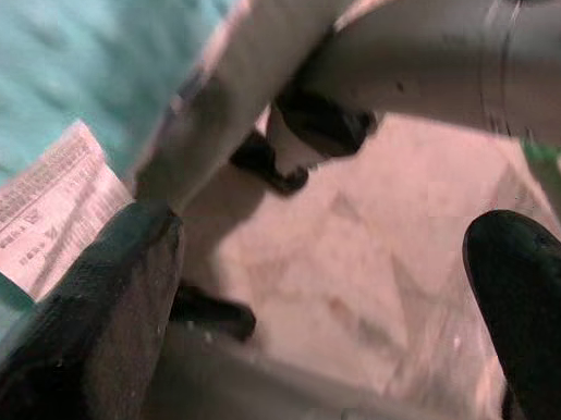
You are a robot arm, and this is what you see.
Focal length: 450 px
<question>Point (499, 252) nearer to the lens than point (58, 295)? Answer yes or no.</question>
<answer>No</answer>
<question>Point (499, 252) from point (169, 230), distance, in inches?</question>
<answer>2.6 in</answer>
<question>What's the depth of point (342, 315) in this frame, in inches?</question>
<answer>32.4 in</answer>
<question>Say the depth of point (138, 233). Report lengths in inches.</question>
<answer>3.2 in</answer>
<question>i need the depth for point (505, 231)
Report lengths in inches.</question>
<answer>3.5 in</answer>
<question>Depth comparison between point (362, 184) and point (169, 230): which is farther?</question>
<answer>Point (362, 184)</answer>
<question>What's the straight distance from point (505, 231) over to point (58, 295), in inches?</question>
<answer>3.2 in</answer>
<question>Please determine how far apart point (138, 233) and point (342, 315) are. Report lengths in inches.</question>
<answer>30.7 in</answer>
